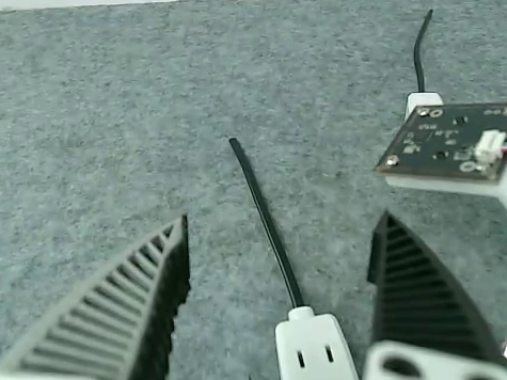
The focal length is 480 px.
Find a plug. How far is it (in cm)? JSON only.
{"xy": [314, 355], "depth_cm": 19.8}
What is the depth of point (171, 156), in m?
0.311
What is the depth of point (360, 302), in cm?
23.2
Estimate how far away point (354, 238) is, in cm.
25.7
